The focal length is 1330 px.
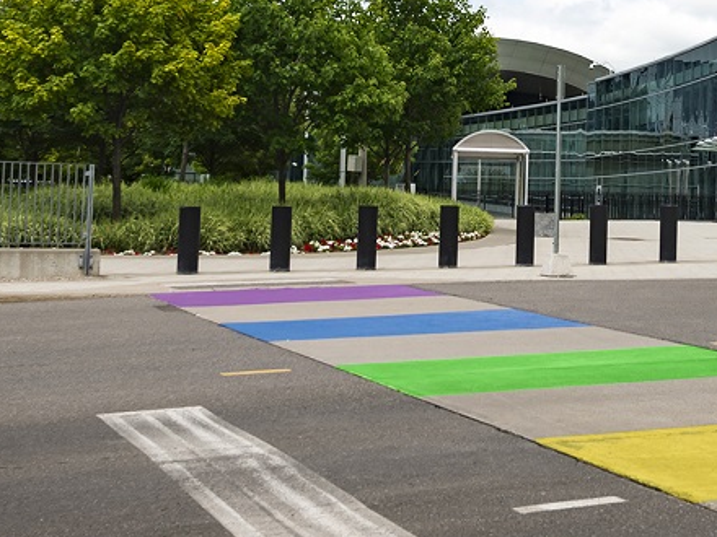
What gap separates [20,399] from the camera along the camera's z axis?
8.43 metres

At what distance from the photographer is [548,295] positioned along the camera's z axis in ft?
52.2

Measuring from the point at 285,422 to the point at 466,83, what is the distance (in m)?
37.6

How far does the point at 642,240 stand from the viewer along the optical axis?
34725 millimetres

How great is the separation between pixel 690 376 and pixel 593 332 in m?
2.91

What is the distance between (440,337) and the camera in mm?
11708

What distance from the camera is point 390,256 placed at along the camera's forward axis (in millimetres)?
25954

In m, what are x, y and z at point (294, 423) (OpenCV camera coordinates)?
(-0.34, 0.84, 7.30)

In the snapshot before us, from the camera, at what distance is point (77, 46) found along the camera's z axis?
27663mm

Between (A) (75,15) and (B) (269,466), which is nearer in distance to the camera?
(B) (269,466)

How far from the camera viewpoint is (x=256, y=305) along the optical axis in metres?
15.1

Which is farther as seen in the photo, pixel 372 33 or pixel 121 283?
pixel 372 33

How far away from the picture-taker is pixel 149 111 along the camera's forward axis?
28.0m

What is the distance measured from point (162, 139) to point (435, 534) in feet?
114

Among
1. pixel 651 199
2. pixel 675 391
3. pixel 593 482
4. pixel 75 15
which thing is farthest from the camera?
pixel 651 199

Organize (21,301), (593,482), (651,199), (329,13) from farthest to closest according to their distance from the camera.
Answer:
(651,199)
(329,13)
(21,301)
(593,482)

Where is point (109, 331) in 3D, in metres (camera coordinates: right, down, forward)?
(-2.18, 0.56, 12.36)

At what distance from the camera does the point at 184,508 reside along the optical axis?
5.35 meters

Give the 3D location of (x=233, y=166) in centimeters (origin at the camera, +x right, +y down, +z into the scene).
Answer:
(-395, -329, 4417)

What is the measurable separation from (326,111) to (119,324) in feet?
65.3

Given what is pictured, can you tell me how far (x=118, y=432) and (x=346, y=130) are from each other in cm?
2557

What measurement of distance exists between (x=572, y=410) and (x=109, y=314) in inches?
290

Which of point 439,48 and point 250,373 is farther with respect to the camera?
point 439,48
